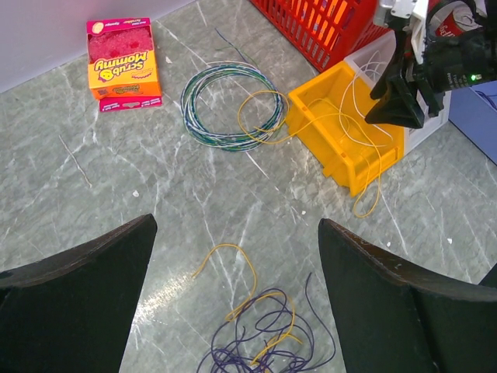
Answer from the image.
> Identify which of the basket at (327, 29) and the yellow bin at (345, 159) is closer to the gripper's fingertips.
The yellow bin.
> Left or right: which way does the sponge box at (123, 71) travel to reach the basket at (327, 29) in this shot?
Right.
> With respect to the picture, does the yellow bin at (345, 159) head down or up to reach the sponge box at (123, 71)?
Up.
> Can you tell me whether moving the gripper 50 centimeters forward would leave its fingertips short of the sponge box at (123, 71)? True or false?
False.
